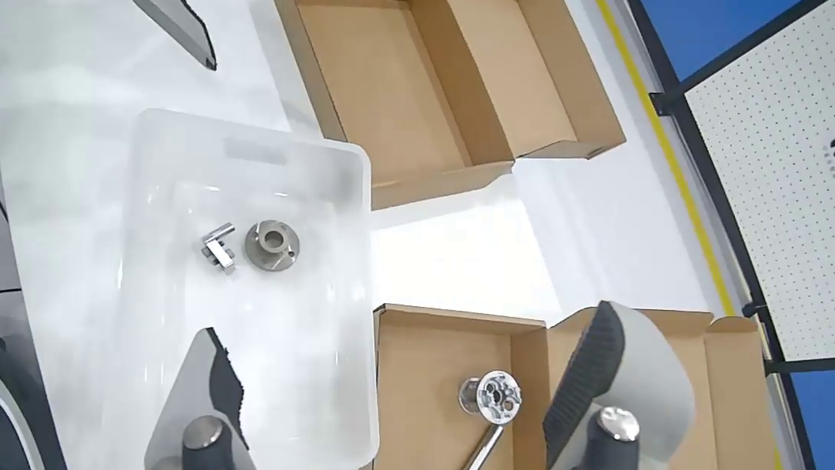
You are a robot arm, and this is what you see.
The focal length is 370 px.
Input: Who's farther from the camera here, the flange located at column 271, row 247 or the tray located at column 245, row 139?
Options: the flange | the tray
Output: the flange
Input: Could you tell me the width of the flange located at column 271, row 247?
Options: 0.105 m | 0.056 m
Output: 0.056 m
